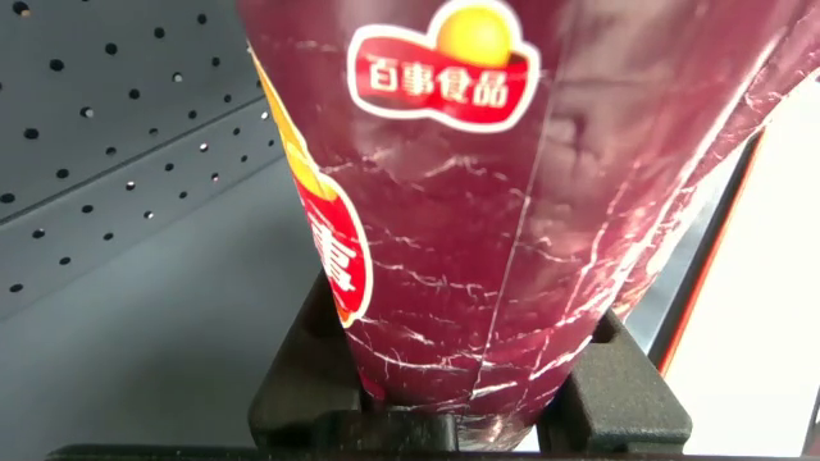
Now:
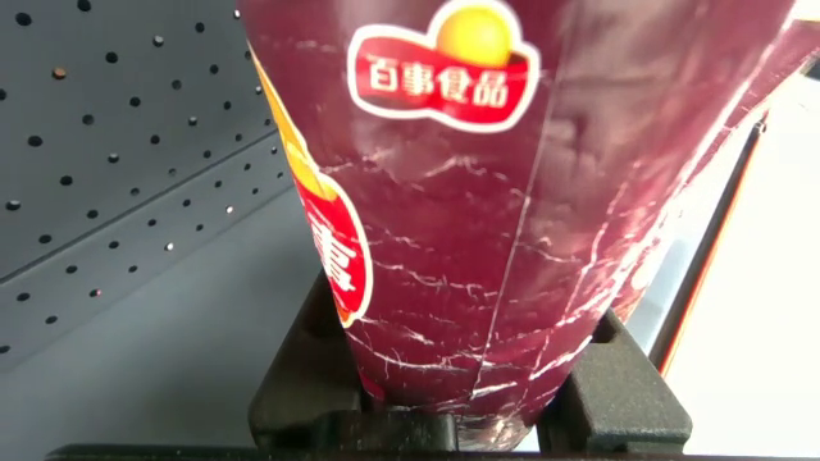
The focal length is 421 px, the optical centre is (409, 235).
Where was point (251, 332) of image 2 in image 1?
[236, 308]
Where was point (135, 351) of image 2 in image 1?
[109, 324]
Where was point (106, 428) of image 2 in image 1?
[76, 406]
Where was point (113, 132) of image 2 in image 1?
[86, 82]
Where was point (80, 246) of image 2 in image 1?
[48, 208]
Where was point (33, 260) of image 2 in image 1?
out of view
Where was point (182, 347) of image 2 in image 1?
[161, 322]
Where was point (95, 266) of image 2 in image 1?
[65, 232]
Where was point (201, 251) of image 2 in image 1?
[184, 221]
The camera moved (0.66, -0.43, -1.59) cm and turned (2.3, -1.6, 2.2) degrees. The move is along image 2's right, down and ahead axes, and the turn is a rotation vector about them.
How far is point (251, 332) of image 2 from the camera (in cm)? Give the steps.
Same point in image 1: (236, 308)
Lens distortion: small
With the camera's turn undone = (236, 308) rotated by (-2.3, 1.6, -2.2) degrees = (251, 331)
Shift in y = 331 - 332 = -1 px, too small to triangulate
Estimated depth ~ 26.5 cm
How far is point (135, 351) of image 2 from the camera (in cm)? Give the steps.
Same point in image 1: (109, 324)
Lens distortion: small
With the camera's turn undone = (109, 324) rotated by (-2.3, 1.6, -2.2) degrees = (127, 351)
Shift in x = 127 - 135 = -8 px, too small to triangulate
Estimated depth ~ 25.3 cm
